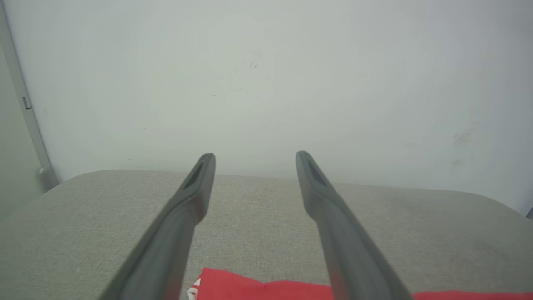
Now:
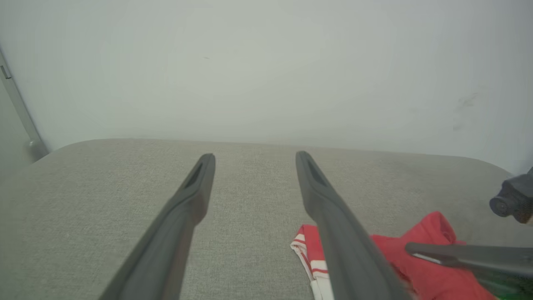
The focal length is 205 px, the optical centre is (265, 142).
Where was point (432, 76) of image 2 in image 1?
[427, 113]
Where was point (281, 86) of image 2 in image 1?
[284, 121]
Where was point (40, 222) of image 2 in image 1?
[51, 255]
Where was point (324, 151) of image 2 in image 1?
hidden
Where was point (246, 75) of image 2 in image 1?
[252, 112]
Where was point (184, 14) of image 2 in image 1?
[197, 58]
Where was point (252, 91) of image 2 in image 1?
[256, 126]
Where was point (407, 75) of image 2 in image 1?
[403, 112]
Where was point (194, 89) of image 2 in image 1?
[202, 124]
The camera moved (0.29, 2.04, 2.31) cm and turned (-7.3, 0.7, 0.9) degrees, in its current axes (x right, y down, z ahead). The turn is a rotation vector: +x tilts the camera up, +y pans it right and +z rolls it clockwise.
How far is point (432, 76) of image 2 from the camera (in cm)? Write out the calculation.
In image 1: (427, 113)
Lens distortion: small
With the camera's turn undone = (427, 113) rotated by (7.3, -0.7, -0.9) degrees = (427, 84)
Disparity in y = 84 - 76 = 8 px, too small to triangulate
Estimated depth ≈ 60.3 cm
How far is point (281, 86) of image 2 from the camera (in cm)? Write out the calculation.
In image 1: (284, 121)
Lens distortion: small
With the camera's turn undone = (284, 121) rotated by (7.3, -0.7, -0.9) degrees = (281, 94)
Disparity in y = 94 - 86 = 8 px, too small to triangulate
Estimated depth ≈ 59.3 cm
